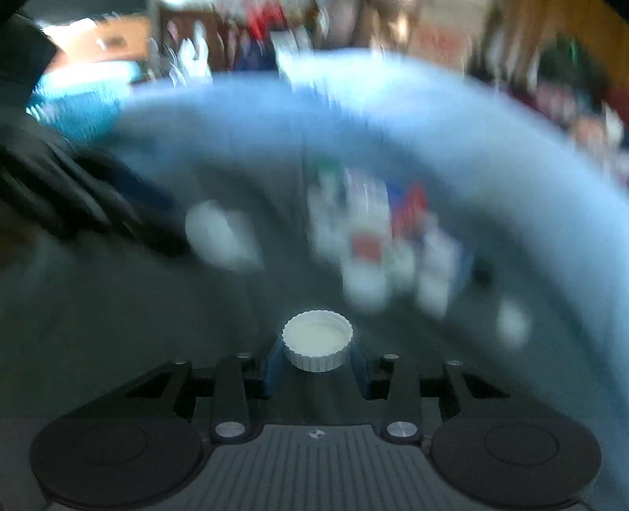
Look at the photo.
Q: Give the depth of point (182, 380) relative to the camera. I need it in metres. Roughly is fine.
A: Around 0.08 m.
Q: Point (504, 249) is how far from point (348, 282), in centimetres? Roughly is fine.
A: Around 28 cm.
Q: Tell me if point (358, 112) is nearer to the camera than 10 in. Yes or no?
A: No.
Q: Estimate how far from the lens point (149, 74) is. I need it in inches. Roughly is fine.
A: Around 43 in.
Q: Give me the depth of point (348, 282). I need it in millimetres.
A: Around 236 mm.
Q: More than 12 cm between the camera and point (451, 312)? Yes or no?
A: Yes.
